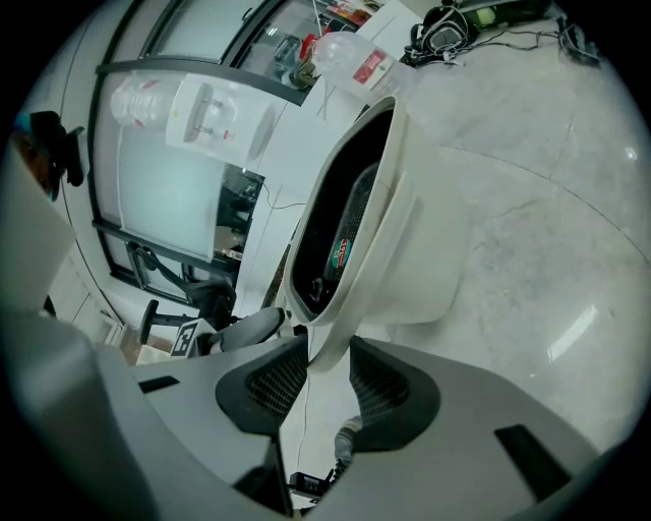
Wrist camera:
Report the depth value at the point at (x=281, y=176).

573 mm

In this picture, how far from the camera is the point at (x=257, y=316)?

170 mm

how far past the point at (x=386, y=249) is the point at (x=250, y=301), depth-wise

1388 mm

Could you estimate how far the point at (x=225, y=198) is from the camera?

1248 mm

Tell me how far into the scene the point at (x=313, y=334) sits, measured from the camera.

580 mm

What's the camera depth reading for the point at (x=224, y=138)?

443 mm

How far would I have to move to get from the point at (x=250, y=301) to the point at (x=313, y=334) in a straight line?

1193 mm

